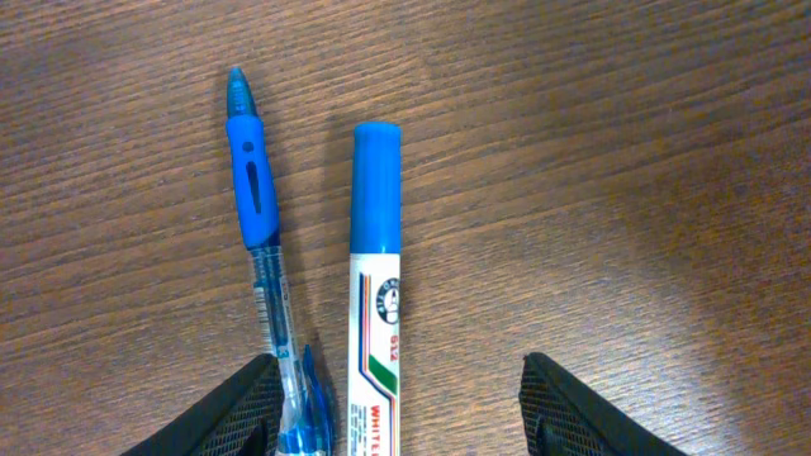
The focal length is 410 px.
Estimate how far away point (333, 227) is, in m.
0.133
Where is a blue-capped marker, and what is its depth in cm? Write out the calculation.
Position in the image: (373, 411)
Edge pixels: (350, 289), (398, 289)
Size in the image = 398 - 350 = 48 px
True size ≈ 1.4 cm
Depth = focal length · true size / size in the image = 410 · 1.4 / 48 = 12.0 cm
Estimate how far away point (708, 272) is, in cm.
12.8
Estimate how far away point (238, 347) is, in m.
0.133
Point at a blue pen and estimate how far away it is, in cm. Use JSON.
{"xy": [306, 430], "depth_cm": 12.2}
